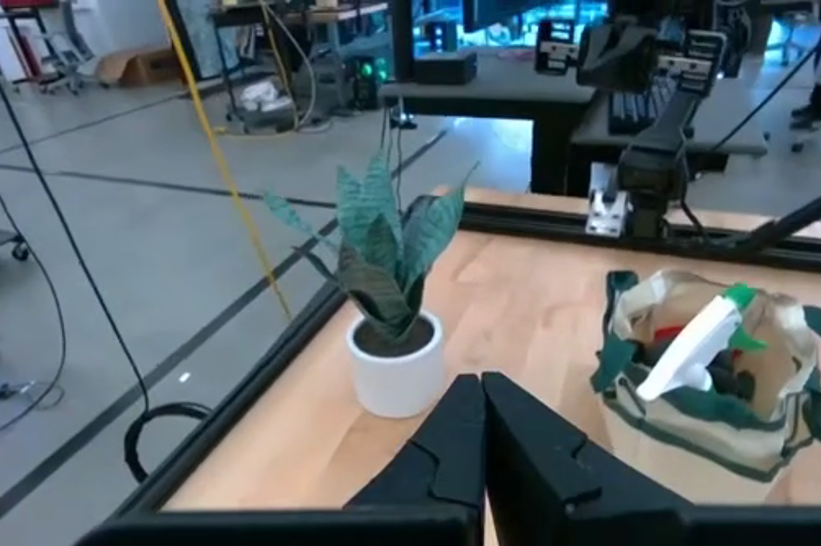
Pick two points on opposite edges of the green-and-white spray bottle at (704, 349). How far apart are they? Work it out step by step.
Actual size ≈ 8.0 cm
Edge pixels: (643, 398), (742, 320)
Size in pixels = √((742 - 643)² + (398 - 320)²) = 126 px
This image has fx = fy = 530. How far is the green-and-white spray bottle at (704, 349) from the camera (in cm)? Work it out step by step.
Distance = focal length · actual size / size in pixels = 530 · 8.0 / 126 = 33.7 cm
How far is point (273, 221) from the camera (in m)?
3.00
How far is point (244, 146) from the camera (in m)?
4.19
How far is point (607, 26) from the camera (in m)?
0.50
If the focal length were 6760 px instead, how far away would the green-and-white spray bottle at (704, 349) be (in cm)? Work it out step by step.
Distance = focal length · actual size / size in pixels = 6760 · 8.0 / 126 = 429.2 cm
